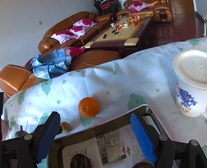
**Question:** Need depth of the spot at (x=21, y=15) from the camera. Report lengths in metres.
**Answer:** 1.84

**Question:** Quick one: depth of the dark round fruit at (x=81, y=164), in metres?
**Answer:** 0.16

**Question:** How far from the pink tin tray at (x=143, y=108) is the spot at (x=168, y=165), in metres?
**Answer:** 0.15

